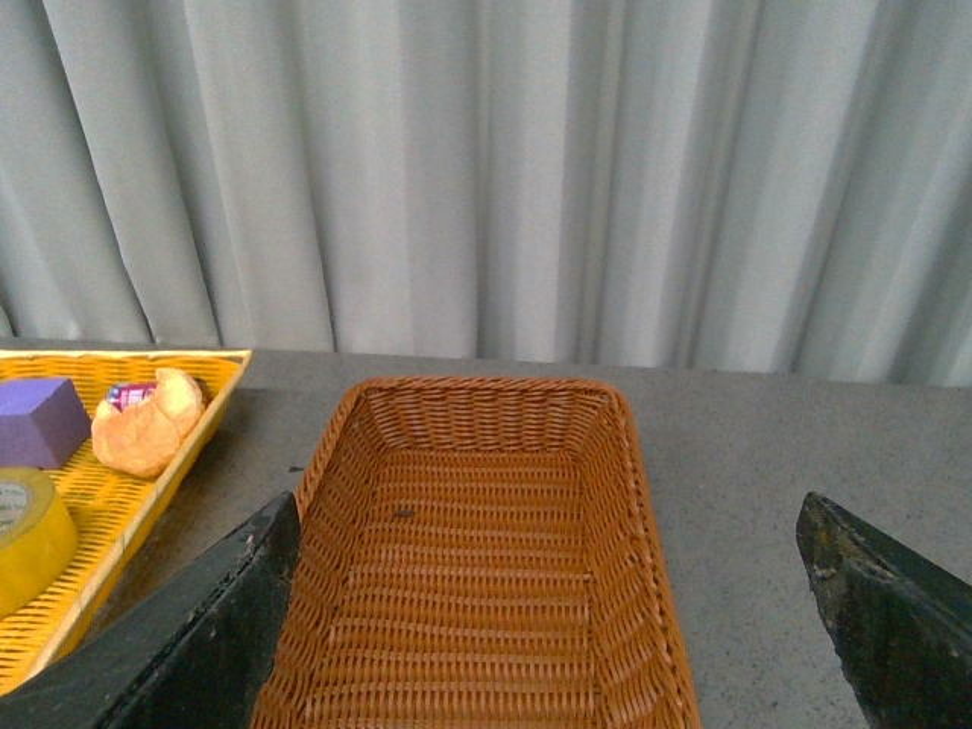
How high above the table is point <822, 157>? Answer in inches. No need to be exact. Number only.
9
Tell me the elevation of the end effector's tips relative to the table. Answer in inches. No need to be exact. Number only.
11
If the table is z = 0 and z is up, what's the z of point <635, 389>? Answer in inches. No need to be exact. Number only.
0
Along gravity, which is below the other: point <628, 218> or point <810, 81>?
point <628, 218>
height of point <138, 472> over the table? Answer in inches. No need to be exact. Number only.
1
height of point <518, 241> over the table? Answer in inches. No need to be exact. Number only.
6
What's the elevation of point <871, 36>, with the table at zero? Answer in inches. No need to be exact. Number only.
13
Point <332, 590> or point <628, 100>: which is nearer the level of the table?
point <332, 590>
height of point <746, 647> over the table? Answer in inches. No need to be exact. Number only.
0
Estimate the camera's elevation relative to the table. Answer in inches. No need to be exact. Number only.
14
